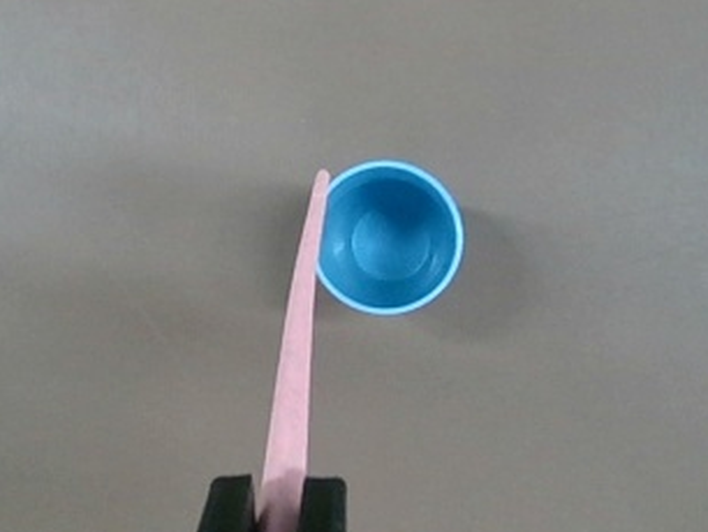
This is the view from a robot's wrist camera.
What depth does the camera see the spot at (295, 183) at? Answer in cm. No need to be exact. Roughly 56 centimeters from the viewpoint.
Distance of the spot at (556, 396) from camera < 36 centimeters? No
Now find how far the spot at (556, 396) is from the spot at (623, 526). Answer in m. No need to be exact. Approximately 0.09 meters.
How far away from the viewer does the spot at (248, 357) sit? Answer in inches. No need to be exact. 22 inches or so.
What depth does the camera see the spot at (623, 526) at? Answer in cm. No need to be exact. About 55 centimeters.
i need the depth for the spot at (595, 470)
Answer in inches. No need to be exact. Around 22 inches.
